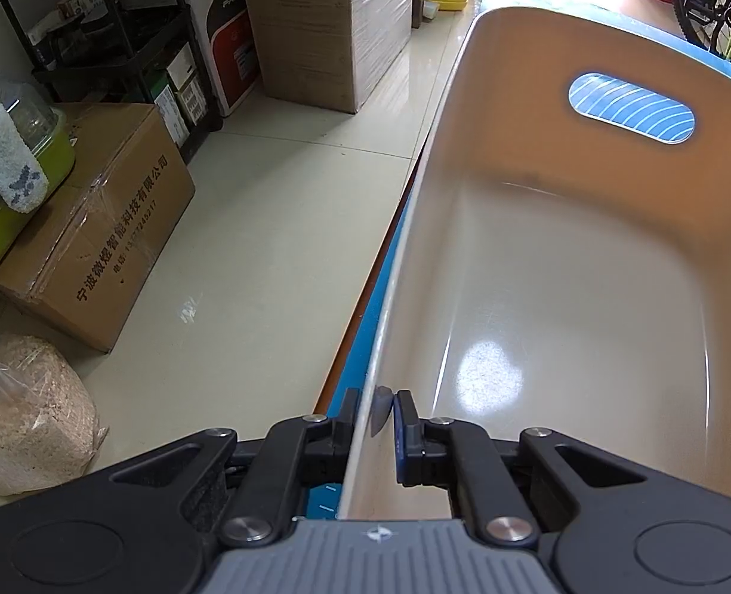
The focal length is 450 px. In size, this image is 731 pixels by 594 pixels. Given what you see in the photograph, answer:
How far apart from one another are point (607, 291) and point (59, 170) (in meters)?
0.73

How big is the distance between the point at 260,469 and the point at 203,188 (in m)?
0.87

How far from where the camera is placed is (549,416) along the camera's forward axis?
0.639 feet

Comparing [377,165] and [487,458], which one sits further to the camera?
[377,165]

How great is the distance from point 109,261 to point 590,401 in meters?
0.70

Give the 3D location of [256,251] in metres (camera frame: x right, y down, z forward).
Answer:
(-0.193, -0.080, 0.775)

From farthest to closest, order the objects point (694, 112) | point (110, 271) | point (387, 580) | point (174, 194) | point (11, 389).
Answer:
point (174, 194) > point (110, 271) > point (11, 389) > point (694, 112) > point (387, 580)

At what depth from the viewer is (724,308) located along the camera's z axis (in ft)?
0.66

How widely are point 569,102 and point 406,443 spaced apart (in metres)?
0.21

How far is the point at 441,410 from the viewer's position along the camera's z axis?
197mm

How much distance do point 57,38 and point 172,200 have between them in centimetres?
42.3

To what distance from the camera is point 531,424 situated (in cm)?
19.3

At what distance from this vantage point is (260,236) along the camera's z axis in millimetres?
789

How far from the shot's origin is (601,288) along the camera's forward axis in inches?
8.75

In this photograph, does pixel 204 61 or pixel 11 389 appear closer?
pixel 11 389

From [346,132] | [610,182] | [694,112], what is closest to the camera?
[694,112]

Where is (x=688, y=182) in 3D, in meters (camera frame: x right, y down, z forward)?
(0.194, -0.069, 0.211)

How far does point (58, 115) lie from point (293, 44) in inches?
19.30

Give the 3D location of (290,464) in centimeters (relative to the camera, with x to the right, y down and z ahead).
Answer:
(-1.4, 3.1, 7.7)

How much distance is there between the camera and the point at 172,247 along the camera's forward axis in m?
0.79

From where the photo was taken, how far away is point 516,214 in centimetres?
24.3

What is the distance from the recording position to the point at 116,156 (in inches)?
23.75

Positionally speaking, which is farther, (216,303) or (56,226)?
(216,303)
